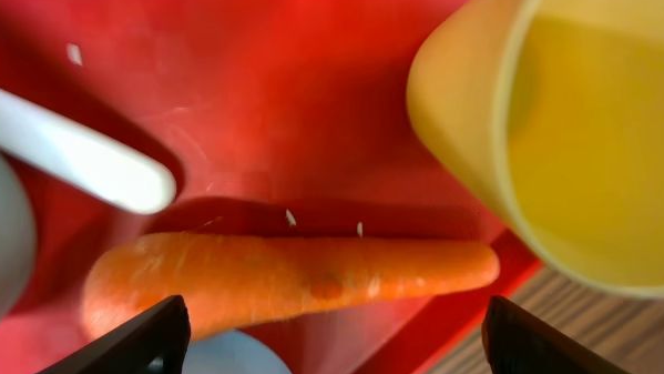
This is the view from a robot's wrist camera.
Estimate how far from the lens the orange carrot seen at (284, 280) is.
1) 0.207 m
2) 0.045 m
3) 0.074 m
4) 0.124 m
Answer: 4) 0.124 m
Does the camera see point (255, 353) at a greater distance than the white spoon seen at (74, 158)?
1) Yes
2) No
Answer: 1) Yes
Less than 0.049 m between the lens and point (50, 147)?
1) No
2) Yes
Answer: 1) No
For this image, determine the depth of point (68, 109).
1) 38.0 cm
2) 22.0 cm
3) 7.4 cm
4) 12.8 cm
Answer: 4) 12.8 cm
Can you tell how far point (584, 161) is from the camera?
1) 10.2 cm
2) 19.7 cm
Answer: 1) 10.2 cm
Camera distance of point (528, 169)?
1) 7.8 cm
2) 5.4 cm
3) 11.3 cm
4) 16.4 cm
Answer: 3) 11.3 cm
